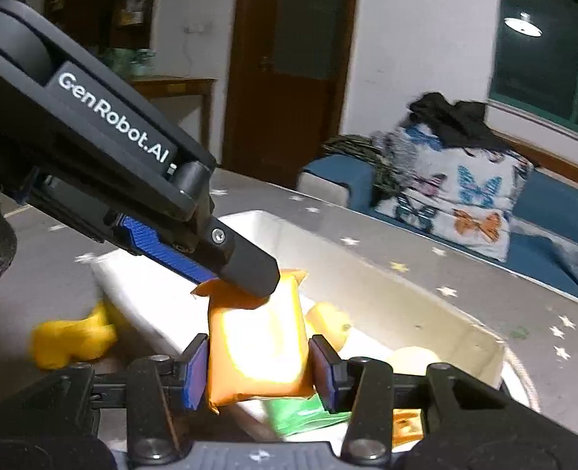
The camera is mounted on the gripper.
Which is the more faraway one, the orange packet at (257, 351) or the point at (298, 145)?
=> point at (298, 145)
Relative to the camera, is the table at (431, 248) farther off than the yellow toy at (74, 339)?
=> yes
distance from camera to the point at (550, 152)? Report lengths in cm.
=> 174
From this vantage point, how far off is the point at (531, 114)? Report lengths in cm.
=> 181
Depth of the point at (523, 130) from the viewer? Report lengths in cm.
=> 183
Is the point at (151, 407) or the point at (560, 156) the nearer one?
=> point at (151, 407)
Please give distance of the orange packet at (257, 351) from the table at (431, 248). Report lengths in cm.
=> 46
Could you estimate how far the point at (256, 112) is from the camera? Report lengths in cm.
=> 245
